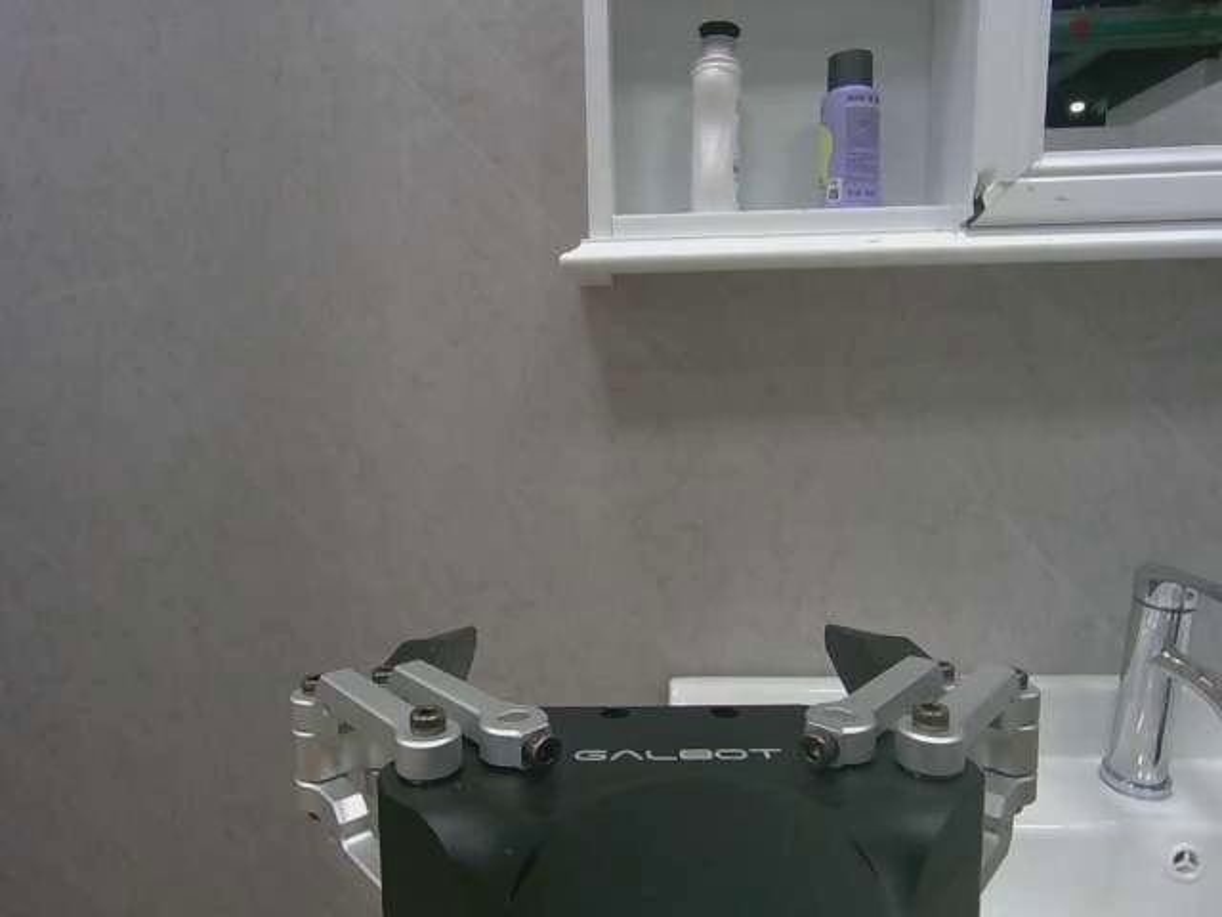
From the lens, the white bottle @ (715, 75) is about 57.0 cm away.
From the lens, the purple bottle @ (850, 119) is about 56.4 cm away.
From the lens, the tap @ (1169, 593) is about 58.2 cm away.
distance from the white bottle @ (715, 75) to the tap @ (1169, 593) is roughly 53.4 cm
For the purple bottle @ (850, 119), the width is 4.4 cm.
The actual length of the purple bottle @ (850, 119) is close to 11.9 cm.
